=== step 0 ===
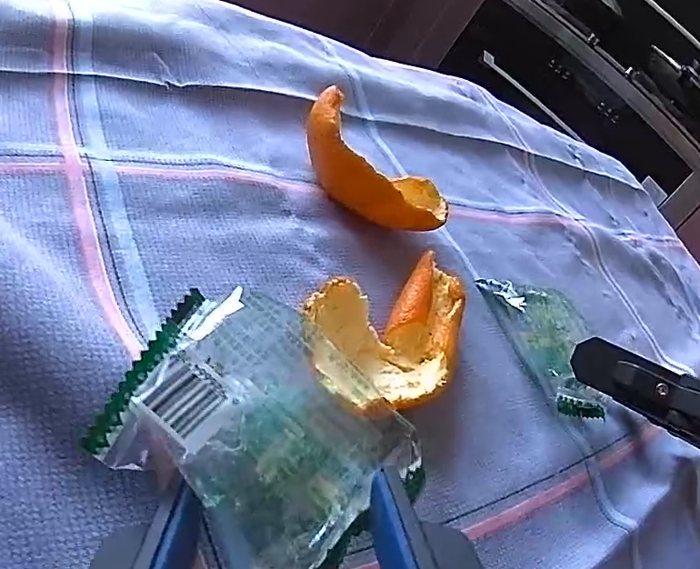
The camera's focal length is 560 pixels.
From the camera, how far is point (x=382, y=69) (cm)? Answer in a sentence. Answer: The depth is 37.2 cm.
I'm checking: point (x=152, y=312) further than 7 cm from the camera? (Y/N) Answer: Y
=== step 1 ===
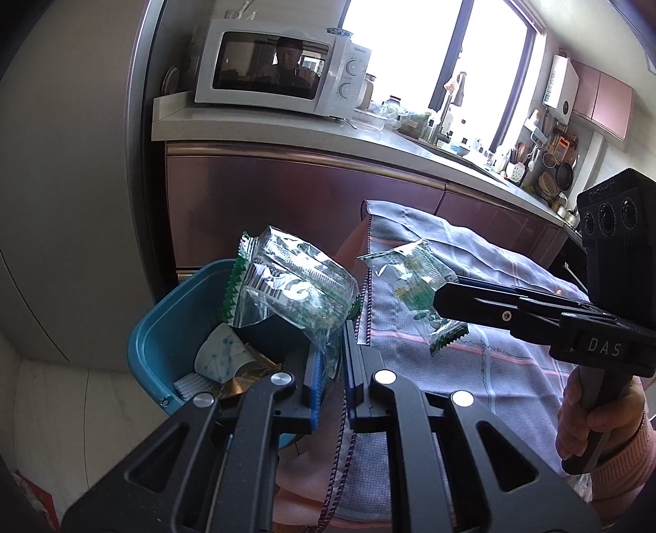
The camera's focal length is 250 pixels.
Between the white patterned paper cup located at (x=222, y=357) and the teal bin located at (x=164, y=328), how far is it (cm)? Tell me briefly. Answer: About 10.7 cm, straight-line.
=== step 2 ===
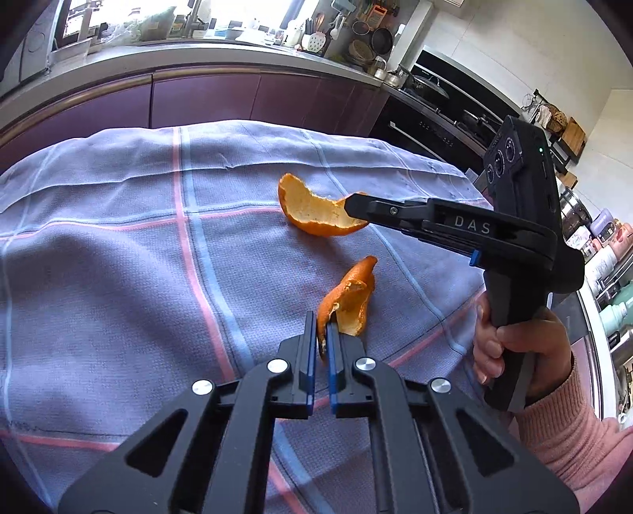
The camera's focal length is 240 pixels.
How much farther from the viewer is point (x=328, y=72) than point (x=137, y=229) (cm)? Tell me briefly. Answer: Approximately 66.6 cm.
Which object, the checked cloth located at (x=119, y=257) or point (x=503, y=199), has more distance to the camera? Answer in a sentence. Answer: The farther one is point (x=503, y=199).
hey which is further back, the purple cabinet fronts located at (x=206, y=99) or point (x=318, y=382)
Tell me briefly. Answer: The purple cabinet fronts located at (x=206, y=99).
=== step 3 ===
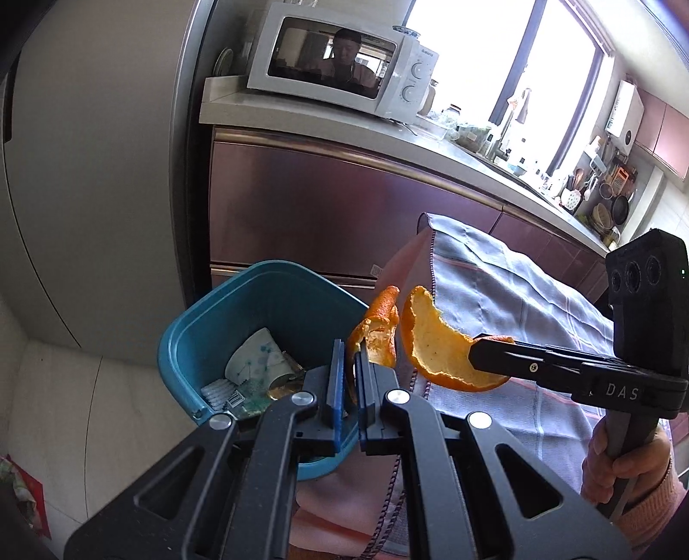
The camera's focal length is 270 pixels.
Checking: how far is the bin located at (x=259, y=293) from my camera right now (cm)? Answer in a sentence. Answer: I'd say 31.0 cm.
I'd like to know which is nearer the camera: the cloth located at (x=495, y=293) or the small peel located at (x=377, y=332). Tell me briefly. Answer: The small peel.
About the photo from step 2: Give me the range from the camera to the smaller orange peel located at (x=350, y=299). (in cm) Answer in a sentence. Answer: Its depth is about 14.4 cm.
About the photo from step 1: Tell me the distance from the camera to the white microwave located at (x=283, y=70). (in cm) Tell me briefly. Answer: Depth: 50.3 cm.
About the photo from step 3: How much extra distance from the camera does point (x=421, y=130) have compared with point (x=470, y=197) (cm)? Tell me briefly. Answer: Close to 11.6 cm.
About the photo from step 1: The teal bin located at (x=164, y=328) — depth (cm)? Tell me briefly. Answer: Roughly 23.5 cm.
